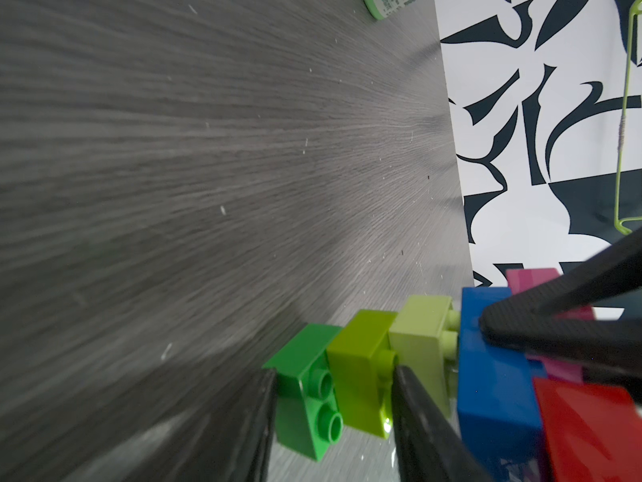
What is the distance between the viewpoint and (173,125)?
6.8cm

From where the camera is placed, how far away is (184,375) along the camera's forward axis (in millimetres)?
69

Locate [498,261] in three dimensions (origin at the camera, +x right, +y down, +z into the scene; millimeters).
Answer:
(405, 43, 609)

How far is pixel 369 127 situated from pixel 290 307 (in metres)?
0.122

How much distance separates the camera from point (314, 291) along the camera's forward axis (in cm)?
11.4

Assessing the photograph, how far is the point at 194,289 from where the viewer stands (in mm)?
71

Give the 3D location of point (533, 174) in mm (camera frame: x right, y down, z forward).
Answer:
(430, -125, 532)

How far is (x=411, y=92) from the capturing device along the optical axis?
0.896ft

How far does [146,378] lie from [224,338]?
20 mm

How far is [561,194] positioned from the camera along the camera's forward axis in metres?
0.518

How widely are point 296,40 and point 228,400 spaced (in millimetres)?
129

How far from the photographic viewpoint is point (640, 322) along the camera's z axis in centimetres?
6.4

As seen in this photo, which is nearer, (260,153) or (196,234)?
(196,234)

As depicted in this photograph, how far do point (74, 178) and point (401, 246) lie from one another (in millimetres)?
191

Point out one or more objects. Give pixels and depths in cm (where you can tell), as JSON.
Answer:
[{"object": "pink brick", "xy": [531, 279]}, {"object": "blue brick", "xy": [494, 384]}, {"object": "green brick", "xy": [306, 401], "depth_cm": 8.2}, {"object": "darker lime brick", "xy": [360, 376], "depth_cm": 8.4}, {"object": "pale lime brick", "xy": [423, 333], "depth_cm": 8.6}]

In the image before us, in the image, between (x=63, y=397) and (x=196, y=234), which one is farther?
(x=196, y=234)

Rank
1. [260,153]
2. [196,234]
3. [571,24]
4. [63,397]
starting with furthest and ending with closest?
[571,24] > [260,153] > [196,234] > [63,397]

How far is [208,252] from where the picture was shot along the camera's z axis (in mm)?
75
